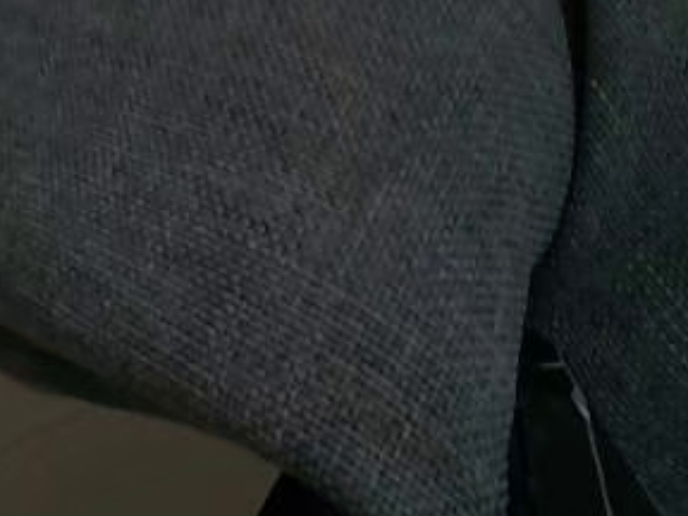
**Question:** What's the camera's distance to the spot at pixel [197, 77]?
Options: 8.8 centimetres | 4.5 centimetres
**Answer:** 8.8 centimetres

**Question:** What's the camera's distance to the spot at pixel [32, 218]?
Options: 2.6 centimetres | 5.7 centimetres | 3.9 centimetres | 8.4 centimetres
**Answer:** 8.4 centimetres

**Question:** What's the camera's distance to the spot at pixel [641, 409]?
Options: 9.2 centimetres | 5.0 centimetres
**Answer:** 9.2 centimetres

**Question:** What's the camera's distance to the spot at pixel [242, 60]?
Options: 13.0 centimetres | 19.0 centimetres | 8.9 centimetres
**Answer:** 8.9 centimetres

